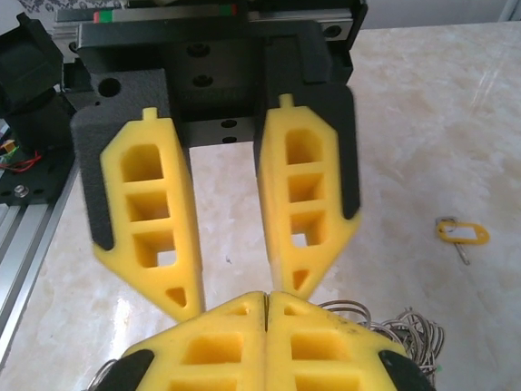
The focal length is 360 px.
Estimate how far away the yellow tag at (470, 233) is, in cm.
34.6
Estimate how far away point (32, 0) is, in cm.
61.3
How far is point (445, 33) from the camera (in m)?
0.61
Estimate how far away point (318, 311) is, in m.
0.08
